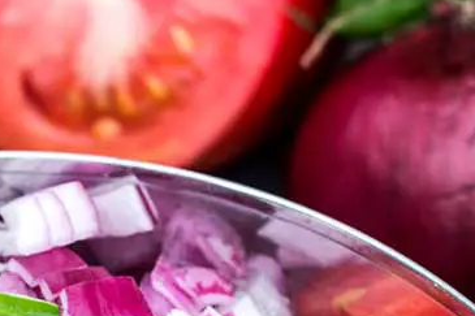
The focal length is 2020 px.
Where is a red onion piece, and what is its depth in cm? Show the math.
Position in the image: (51, 219)
Opposite edges: (8, 228), (95, 208)
Size in the image = √((95 − 8)² + (228 − 208)²) = 89 px
Physical size ≈ 1.8 cm
Depth = focal length × physical size ÷ size in the image = 2020 × 1.8 ÷ 89 = 40.9 cm
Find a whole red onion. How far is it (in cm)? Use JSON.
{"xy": [466, 152], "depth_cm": 48.2}
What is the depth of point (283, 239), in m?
0.41
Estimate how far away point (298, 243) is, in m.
0.41
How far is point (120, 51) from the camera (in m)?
0.52
